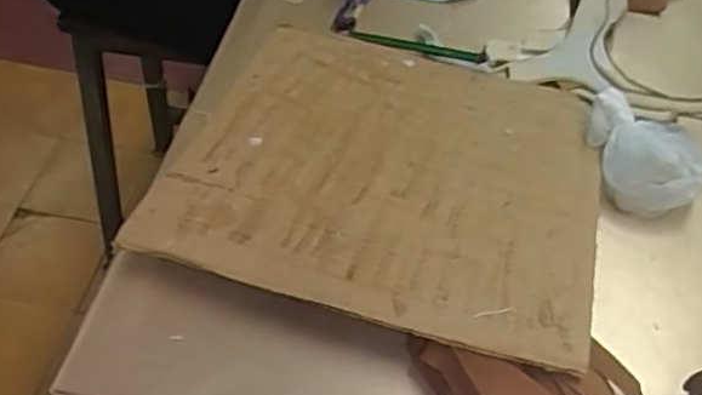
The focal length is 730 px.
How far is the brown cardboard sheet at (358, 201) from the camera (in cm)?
52.2
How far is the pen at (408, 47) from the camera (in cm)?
62.7
